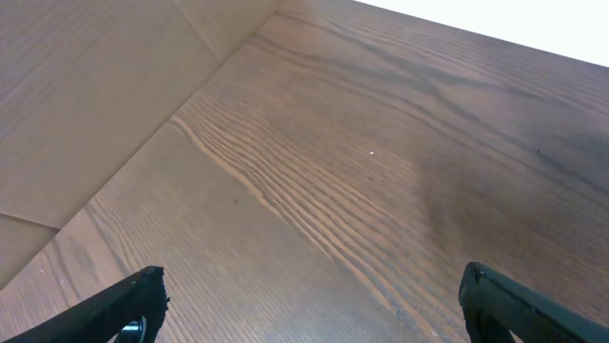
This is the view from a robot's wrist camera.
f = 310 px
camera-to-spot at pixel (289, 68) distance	49 centimeters.
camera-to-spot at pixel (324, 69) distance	47 centimeters.
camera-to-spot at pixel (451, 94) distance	38 centimeters.
